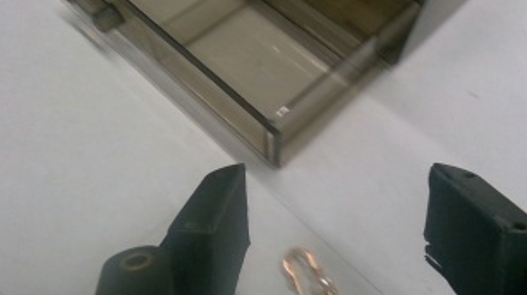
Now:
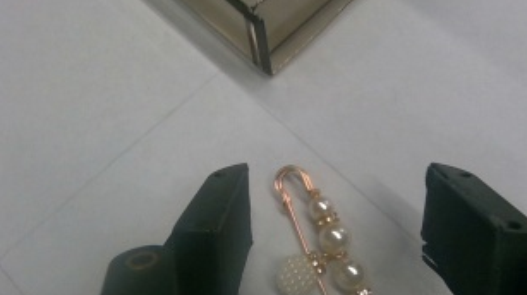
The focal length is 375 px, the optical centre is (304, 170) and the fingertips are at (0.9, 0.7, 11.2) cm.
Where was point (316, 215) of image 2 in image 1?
[319, 290]
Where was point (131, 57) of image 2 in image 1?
[159, 148]
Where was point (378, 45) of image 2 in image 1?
[367, 143]
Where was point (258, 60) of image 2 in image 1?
[270, 155]
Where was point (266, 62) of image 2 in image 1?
[277, 156]
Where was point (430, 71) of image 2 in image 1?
[409, 166]
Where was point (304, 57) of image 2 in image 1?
[306, 153]
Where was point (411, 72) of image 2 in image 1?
[394, 167]
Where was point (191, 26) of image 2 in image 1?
[212, 124]
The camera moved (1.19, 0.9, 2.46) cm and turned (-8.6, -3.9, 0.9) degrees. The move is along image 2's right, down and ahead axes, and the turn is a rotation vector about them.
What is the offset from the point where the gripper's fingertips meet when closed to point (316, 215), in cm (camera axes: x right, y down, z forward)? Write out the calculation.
Match in image 1: (319, 290)
Lens distortion: small
Without the rotation = (319, 290) rotated by (8.6, 3.9, -0.9) degrees = (345, 230)
Shift in x = 345 − 316 = 29 px
Pixels from centre = 345 − 304 = 41 px
Depth = (focal length × move right − pixels from centre × move ahead) ÷ shift = (375 × 1.19 − 41 × 2.46) ÷ 29 = (446.25 − 100.86) ÷ 29 = 345.39 ÷ 29 = 11.9 cm
Right of the camera = (x − centre x) × depth ÷ focal length = (316 − 304) × 11.9 ÷ 375 = 0.4 cm
Down from the camera = (y − centre y) × depth ÷ focal length = (215 − 170) × 11.9 ÷ 375 = 1.4 cm
Offset = (right, down, depth) − fingertips = (0.4, 1.4, 11.9) − (0.9, 0.7, 11.2) = (-0.5, 0.7, 0.7) cm
If I closed now, would that point be between the fingertips? yes
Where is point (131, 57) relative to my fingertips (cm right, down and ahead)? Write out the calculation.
Match in image 1: (159, 148)
Lens distortion: small
Without the rotation = (159, 148) rotated by (8.6, 3.9, -0.9) degrees = (184, 94)
Shift in x = 184 − 131 = 53 px
Pixels from centre = 184 − 304 = -120 px
Depth = (focal length × move right − pixels from centre × move ahead) ÷ shift = (375 × 1.19 − (-120) × 2.46) ÷ 53 = (446.25 − (-295.2)) ÷ 53 = 741.45 ÷ 53 = 14.0 cm
Right of the camera = (x − centre x) × depth ÷ focal length = (131 − 304) × 14.0 ÷ 375 = -6.5 cm
Down from the camera = (y − centre y) × depth ÷ focal length = (57 − 170) × 14.0 ÷ 375 = -4.2 cm
Offset = (right, down, depth) − fingertips = (-6.5, -4.2, 14.0) − (0.9, 0.7, 11.2) = (-7.4, -4.9, 2.8) cm
If I closed now, would that point be between the fingertips? no
